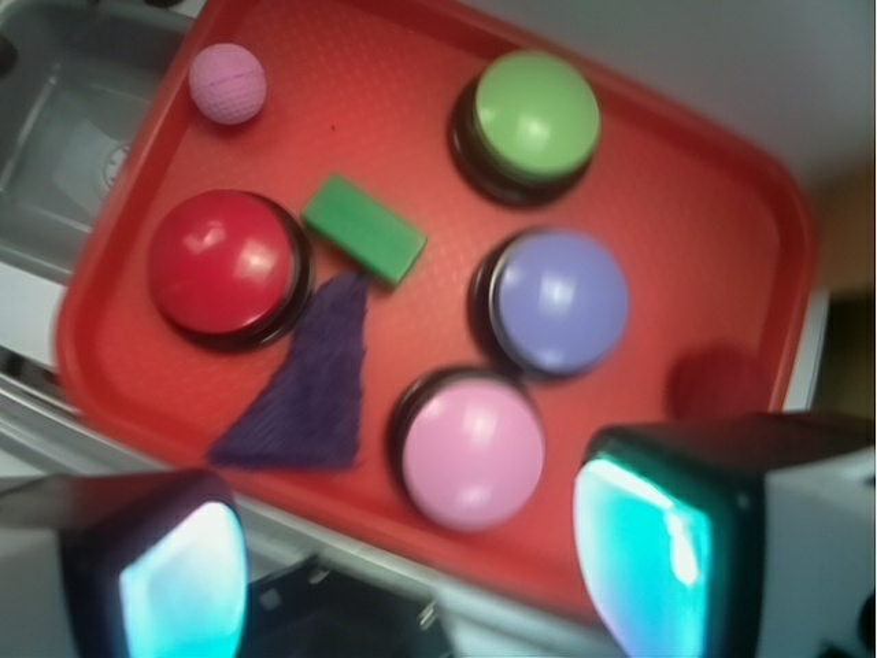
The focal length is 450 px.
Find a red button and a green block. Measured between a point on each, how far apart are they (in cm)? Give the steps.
Red button: pixel (221, 254), depth ≈ 21.2 cm
Green block: pixel (343, 213), depth ≈ 22.4 cm
Difference in the image plane ≈ 6.0 cm
Depth difference = 22.4 - 21.2 = 1.2 cm
Distance = √(difference in the image plane² + depth difference²) = √(6.0² + 1.2²) = 6.1 cm
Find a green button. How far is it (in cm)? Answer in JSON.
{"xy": [537, 113], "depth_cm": 23.5}
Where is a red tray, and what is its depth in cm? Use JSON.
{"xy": [702, 218], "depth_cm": 27.7}
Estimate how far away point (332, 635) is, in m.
0.21
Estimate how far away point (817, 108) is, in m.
0.23
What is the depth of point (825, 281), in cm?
27.7
